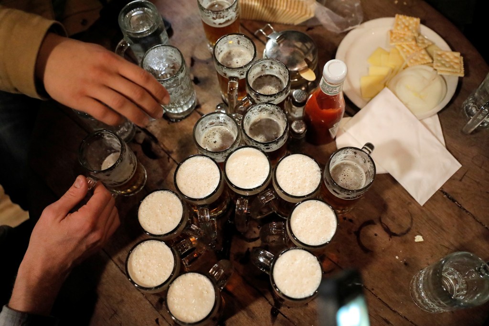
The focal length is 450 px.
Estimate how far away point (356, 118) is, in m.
0.70
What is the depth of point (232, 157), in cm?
61.5
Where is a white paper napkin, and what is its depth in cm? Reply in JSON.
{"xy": [402, 145], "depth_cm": 68.1}
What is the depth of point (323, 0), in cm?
79.2
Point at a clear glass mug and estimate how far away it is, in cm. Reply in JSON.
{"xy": [204, 193], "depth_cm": 60.0}
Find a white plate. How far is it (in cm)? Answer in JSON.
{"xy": [367, 46], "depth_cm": 75.4}
